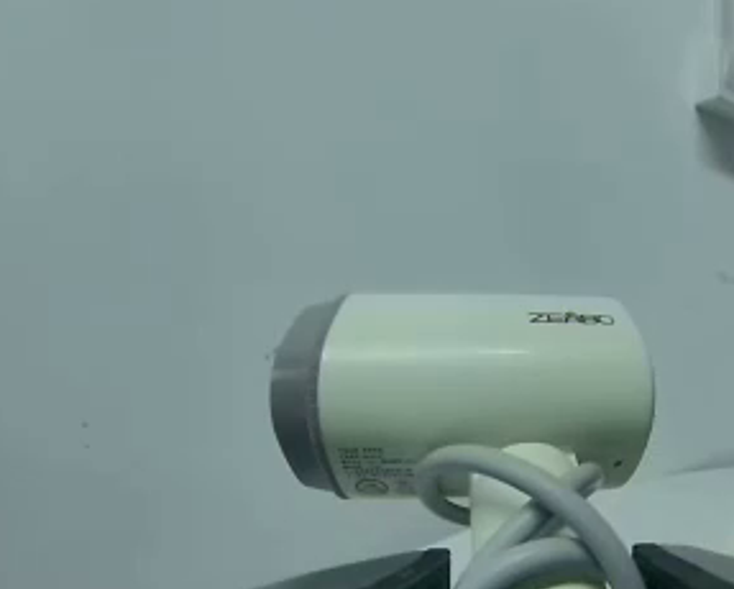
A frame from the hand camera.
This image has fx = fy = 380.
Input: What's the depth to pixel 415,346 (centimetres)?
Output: Approx. 11.0 centimetres
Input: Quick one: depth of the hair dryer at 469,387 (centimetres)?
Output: Approx. 10.1 centimetres
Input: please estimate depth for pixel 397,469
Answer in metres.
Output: Approx. 0.106 metres
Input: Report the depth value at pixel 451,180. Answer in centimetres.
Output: Approx. 38.4 centimetres
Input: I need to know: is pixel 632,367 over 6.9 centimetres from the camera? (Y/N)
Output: Y
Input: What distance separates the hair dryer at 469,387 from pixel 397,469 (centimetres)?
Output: Approx. 3.2 centimetres
